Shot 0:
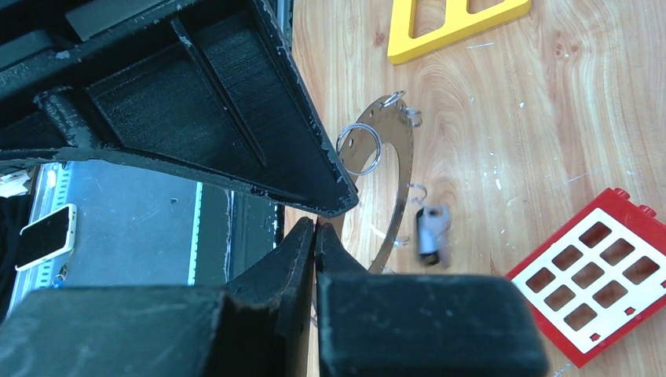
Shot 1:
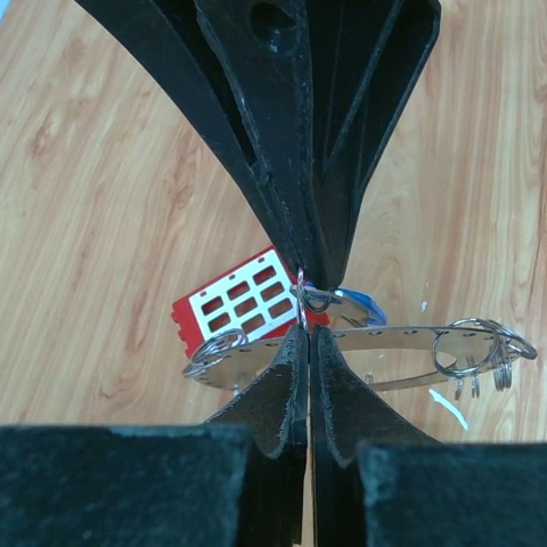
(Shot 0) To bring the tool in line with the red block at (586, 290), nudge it right.
